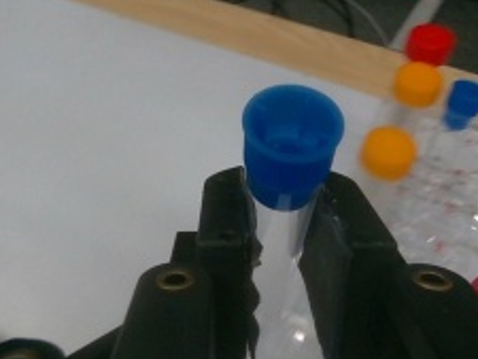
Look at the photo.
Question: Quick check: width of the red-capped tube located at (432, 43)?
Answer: Approximately 2.0 cm

